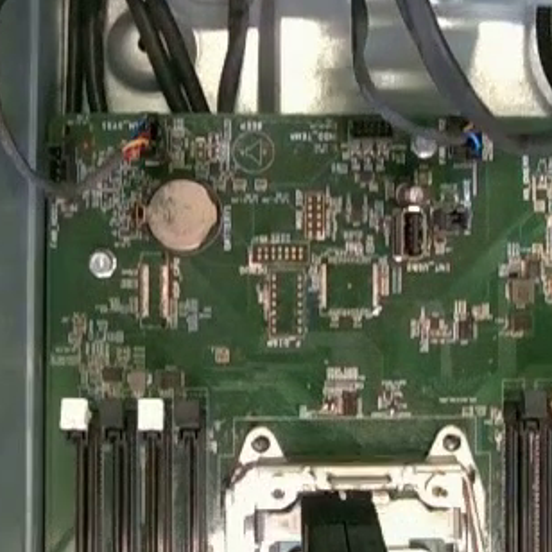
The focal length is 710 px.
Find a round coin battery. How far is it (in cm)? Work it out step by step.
Pixel: (180, 214)
Edge pixels: (157, 189), (207, 239)
Apparent span = √((207 − 157)² + (239 − 189)²) = 71 px
Physical span ≈ 2.0 cm
Depth = focal length × physical span / apparent span = 710 × 2.0 / 71 = 20.0 cm
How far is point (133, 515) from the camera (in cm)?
20.3
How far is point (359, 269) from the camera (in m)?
0.210
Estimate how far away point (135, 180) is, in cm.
20.9
